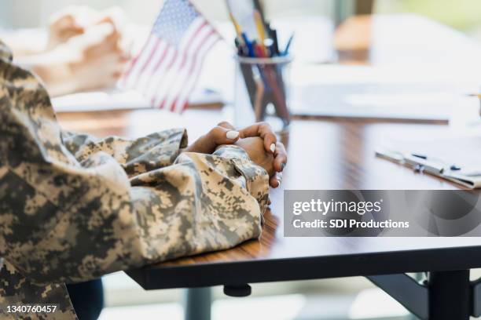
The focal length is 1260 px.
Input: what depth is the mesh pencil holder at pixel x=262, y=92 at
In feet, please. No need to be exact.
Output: 6
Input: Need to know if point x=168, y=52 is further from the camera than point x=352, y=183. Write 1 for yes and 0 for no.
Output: 1
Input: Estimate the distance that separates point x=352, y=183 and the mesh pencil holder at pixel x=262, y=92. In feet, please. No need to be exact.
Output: 1
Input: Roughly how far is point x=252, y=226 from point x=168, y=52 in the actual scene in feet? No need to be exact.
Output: 2
